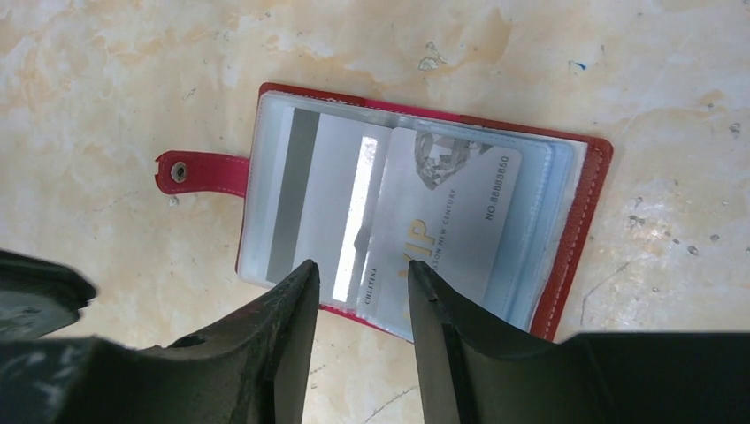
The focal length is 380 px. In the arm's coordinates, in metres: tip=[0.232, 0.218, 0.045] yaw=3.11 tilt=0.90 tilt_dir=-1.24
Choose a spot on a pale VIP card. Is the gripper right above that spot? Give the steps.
Pale VIP card: pixel (448, 176)
Going straight down, the gripper lands at: (387, 258)
Error right in the picture ≈ 0.028 m
Error up in the picture ≈ 0.036 m
Picture right, in the arm's axes = (cos(yaw), sin(yaw)) = (cos(3.11), sin(3.11)) = (-1.000, 0.032)
Picture up, in the arm's axes = (-sin(yaw), cos(yaw)) = (-0.032, -1.000)
Move = error right × picture right + error up × picture up = 0.028 × (-1.000, 0.032) + 0.036 × (-0.032, -1.000) = (-0.029, -0.035) m
New position = tip + move = (0.232, 0.218) + (-0.029, -0.035) = (0.203, 0.183) m
Distance to move = √((-0.029)² + (-0.035)²) = 0.045 m
Lined up (within 0.02 m)? 0.045 ≥ 0.02, so no
